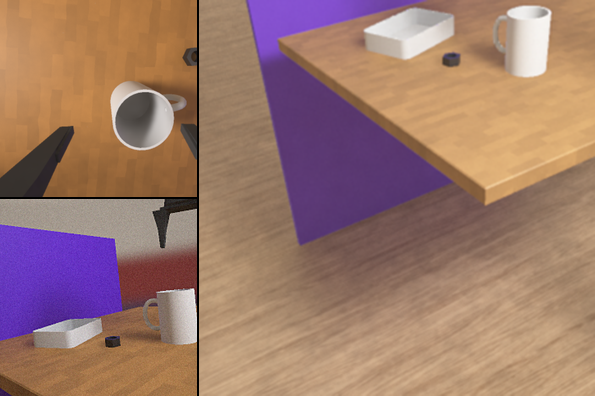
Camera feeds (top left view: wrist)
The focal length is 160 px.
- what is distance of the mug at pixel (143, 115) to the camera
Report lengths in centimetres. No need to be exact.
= 29
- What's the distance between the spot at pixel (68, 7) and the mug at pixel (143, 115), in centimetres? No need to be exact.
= 23
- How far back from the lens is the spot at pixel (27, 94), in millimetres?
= 297
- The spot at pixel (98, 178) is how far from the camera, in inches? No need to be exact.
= 13
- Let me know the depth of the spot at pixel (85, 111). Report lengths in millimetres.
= 299
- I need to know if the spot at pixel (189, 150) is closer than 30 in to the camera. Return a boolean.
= True
